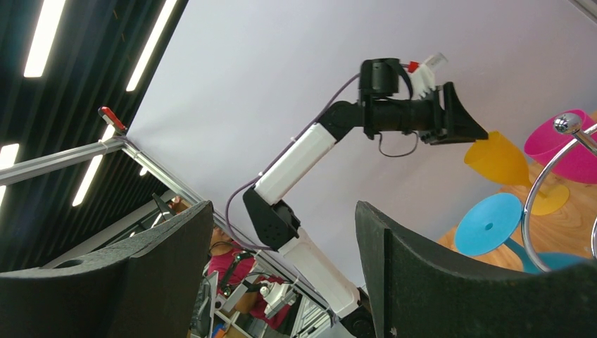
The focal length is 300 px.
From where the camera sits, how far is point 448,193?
0.816 meters

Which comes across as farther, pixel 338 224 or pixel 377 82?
pixel 338 224

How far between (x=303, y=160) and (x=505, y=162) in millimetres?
364

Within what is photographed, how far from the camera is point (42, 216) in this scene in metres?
3.079

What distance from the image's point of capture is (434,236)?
86.1cm

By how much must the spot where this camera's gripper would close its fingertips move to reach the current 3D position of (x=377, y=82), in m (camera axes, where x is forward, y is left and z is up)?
(0.372, -0.147, 0.165)

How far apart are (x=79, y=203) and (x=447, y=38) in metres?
4.016

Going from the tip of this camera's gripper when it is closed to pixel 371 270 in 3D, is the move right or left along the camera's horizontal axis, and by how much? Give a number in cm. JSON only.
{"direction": "right", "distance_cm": 3.5}

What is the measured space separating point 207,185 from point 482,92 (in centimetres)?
82.3

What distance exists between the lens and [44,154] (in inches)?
95.46

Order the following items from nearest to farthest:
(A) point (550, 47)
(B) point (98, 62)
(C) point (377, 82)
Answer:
(C) point (377, 82), (A) point (550, 47), (B) point (98, 62)

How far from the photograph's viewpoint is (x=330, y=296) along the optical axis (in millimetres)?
611

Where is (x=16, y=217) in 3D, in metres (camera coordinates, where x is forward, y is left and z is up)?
(2.794, 2.600, -0.471)

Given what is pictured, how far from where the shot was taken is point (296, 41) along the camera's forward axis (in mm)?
789

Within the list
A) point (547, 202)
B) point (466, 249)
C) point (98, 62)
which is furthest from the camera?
point (98, 62)

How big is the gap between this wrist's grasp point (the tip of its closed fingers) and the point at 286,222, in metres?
0.442

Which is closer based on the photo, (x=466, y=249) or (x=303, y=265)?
(x=466, y=249)

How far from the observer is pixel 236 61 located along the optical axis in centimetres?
84.3

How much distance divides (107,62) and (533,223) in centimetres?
278.5

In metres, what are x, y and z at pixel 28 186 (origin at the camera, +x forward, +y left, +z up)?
(2.676, 2.386, -0.175)

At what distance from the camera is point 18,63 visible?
1.797 meters

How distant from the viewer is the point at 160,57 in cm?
282.8

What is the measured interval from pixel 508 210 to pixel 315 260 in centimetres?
39.0

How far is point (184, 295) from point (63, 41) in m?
2.501

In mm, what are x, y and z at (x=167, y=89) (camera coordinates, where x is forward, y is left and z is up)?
(921, 390, 237)

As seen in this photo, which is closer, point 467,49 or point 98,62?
point 467,49

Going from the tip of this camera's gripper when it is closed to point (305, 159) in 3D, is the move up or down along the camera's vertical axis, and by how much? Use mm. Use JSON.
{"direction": "up", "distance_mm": 34}
